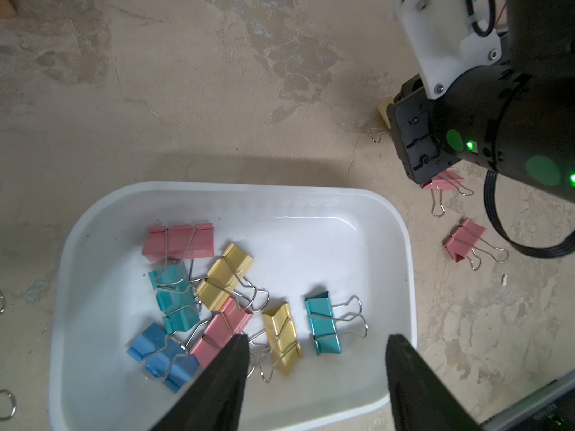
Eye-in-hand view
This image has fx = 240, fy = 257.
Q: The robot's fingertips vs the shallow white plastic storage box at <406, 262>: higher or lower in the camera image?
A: lower
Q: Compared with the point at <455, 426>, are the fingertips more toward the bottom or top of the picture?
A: top
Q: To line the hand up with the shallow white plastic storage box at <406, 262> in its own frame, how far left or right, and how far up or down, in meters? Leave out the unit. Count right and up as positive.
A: [0.074, -0.046]
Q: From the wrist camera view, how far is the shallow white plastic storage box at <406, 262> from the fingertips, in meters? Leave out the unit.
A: 0.137
